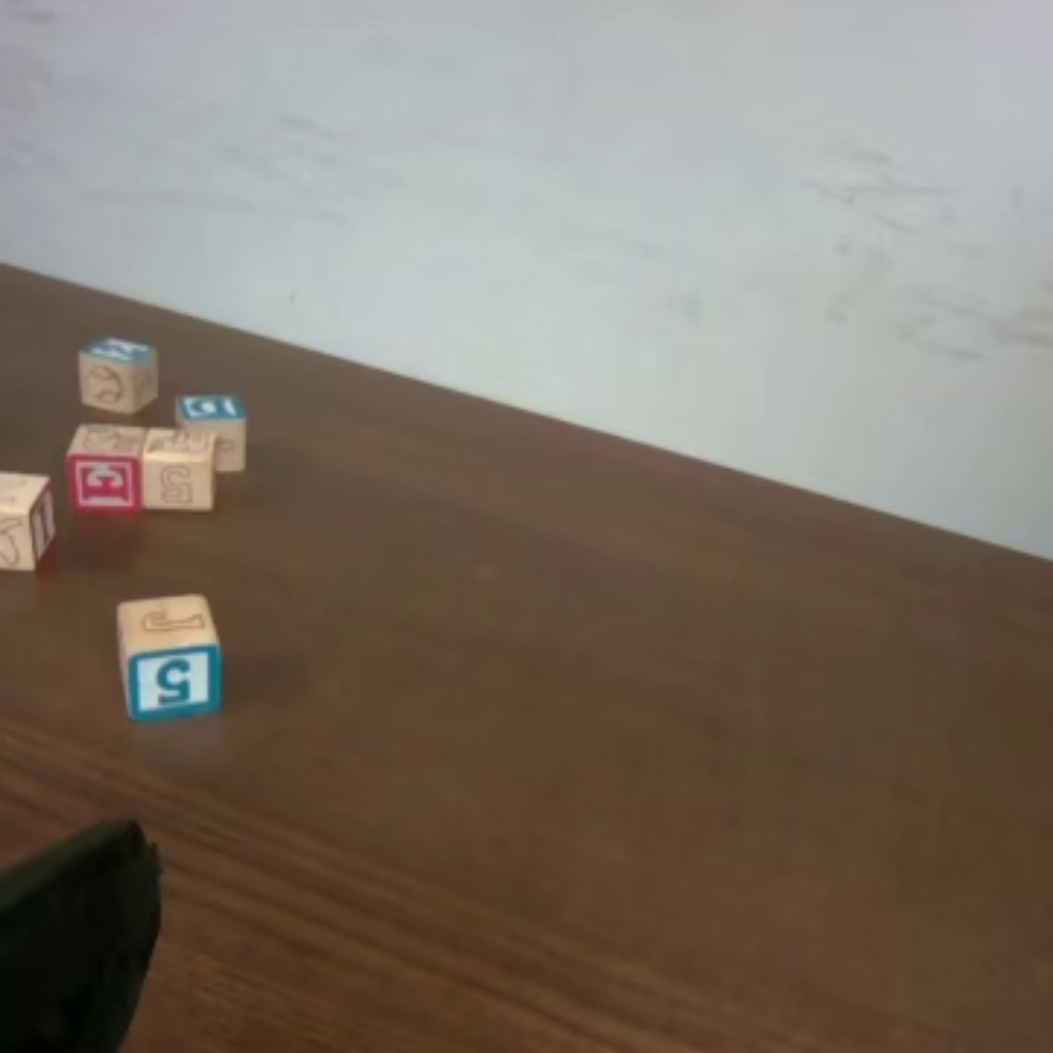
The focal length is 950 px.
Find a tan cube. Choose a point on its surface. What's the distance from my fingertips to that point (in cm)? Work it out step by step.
Where the fingertips would meet: pixel (603, 872), depth ≈ 9.5 cm
Tan cube: pixel (1, 507), depth ≈ 37.4 cm
Ahead = object depth - fingertip depth = 37.4 - 9.5 = 27.9 cm
Right of the fingertips ≈ -24.0 cm
Down from the fingertips ≈ -4.1 cm
Distance = sqrt(ahead^2 + right^2 + down^2) = sqrt(27.9^2 + (-24.0)^2 + (-4.1)^2) = 37.0 cm
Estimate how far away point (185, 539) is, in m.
0.432
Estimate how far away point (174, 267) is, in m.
0.664
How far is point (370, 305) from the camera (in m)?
0.644
